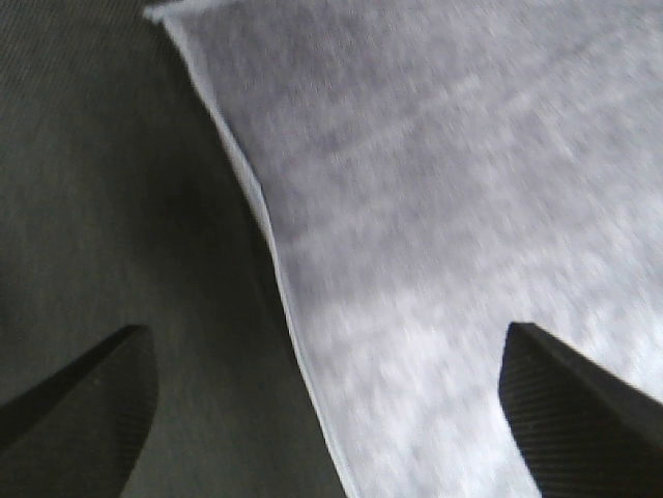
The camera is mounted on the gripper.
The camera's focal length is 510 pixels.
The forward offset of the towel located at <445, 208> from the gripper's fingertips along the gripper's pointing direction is 0.126 metres.
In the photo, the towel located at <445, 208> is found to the right of the gripper.
